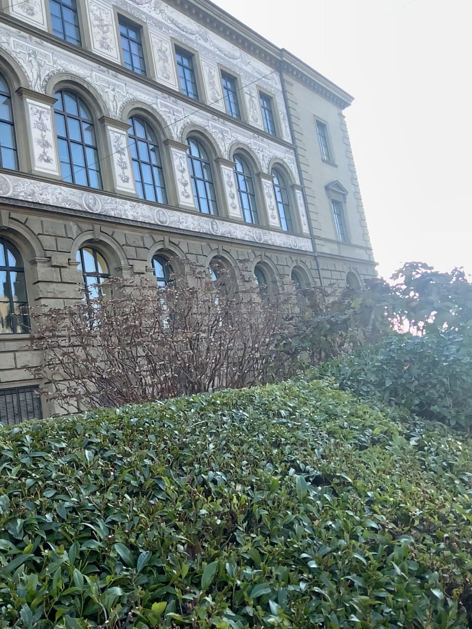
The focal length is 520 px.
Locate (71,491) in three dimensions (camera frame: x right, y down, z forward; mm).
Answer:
(-499, 560, 1591)

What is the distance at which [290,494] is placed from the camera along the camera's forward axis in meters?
1.90

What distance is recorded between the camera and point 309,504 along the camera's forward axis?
1.85 metres

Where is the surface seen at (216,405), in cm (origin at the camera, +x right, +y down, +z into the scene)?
(-10, 52, 277)

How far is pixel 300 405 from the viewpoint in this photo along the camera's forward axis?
9.65 feet

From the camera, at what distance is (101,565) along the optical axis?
1347 mm

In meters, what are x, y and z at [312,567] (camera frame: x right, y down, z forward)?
(0.22, 0.75, 1.51)

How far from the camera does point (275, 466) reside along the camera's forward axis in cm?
209

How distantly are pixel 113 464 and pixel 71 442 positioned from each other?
21 cm

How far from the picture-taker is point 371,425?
290 centimetres

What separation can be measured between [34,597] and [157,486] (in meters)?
0.60

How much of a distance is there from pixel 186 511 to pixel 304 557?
0.39 m

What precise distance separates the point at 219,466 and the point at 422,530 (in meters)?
0.78

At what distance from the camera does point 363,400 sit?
11.1 ft

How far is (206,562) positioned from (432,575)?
73 centimetres

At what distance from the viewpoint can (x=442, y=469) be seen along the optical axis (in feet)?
8.32

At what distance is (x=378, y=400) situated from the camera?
11.4 ft
